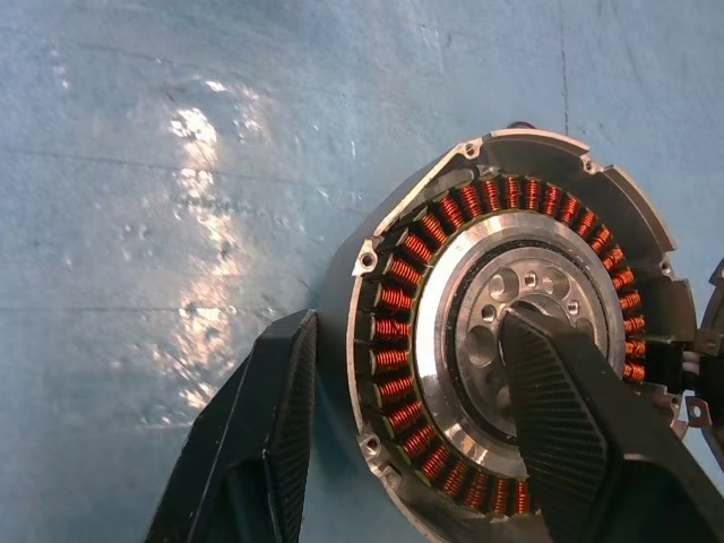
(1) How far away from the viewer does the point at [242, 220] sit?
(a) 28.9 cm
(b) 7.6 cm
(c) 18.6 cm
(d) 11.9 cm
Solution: (d) 11.9 cm
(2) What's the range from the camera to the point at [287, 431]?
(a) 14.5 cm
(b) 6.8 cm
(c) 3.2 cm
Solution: (b) 6.8 cm
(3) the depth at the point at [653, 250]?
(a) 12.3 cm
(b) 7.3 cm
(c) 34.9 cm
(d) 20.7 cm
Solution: (a) 12.3 cm
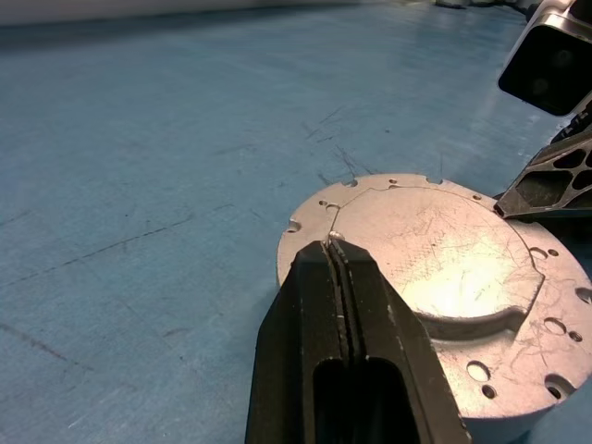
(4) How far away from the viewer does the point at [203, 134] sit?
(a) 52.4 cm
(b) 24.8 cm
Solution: (b) 24.8 cm
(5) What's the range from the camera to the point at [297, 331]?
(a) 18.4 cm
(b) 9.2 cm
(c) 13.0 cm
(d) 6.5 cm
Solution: (d) 6.5 cm
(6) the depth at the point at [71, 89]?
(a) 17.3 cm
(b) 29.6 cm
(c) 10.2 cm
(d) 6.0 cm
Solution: (b) 29.6 cm
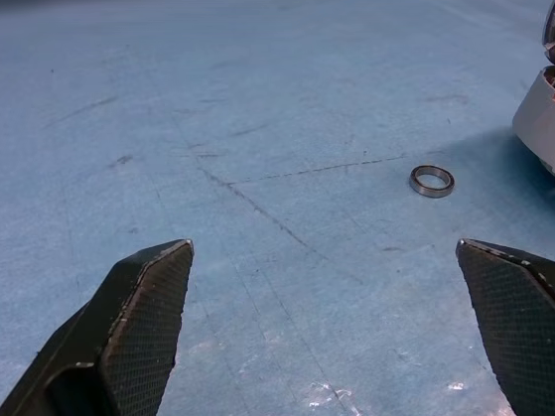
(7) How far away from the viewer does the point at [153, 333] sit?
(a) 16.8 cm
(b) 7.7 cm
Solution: (b) 7.7 cm
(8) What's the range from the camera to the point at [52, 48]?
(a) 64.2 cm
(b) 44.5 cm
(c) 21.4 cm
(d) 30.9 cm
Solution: (d) 30.9 cm
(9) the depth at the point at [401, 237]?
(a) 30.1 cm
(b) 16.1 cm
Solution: (b) 16.1 cm
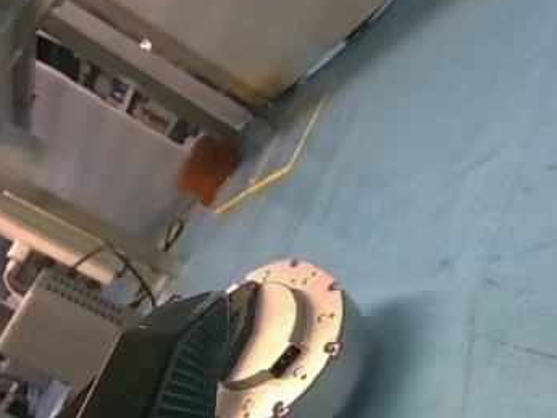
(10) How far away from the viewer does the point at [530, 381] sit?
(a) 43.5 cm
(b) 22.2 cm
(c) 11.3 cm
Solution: (b) 22.2 cm
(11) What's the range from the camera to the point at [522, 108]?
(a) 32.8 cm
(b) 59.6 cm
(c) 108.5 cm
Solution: (a) 32.8 cm
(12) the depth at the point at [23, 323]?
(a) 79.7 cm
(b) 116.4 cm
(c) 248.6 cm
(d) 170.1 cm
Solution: (a) 79.7 cm
